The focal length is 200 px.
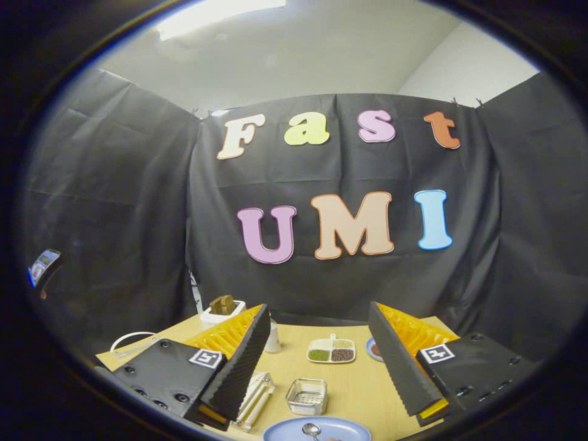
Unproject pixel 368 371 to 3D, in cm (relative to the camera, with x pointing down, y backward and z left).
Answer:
(50.5, -39.0, -19.6)

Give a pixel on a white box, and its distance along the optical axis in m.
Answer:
(220, 312), 0.599 m

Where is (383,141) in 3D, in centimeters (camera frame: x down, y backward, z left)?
(-45.0, -84.2, -42.0)

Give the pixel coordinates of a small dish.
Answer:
(374,350)

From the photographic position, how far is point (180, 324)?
730 mm

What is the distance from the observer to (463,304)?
1.993 feet

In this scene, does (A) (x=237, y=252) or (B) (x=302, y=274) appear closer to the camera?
(B) (x=302, y=274)

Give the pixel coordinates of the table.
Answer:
(347,383)

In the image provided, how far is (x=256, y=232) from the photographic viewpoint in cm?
97.6

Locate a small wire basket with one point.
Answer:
[307,396]

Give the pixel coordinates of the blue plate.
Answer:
(348, 429)

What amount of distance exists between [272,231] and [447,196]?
851 millimetres

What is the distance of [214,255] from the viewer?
1.02m

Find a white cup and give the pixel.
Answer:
(272, 336)

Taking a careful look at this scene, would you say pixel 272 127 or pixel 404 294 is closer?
pixel 404 294

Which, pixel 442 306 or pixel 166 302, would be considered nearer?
pixel 442 306

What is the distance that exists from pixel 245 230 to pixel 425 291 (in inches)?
36.18

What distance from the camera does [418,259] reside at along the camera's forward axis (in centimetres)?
73.6

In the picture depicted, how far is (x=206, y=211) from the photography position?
3.460ft

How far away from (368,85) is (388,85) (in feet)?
0.92

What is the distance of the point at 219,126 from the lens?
114.3 centimetres

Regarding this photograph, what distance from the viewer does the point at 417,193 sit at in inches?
30.13

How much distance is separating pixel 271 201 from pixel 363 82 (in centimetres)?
193.9
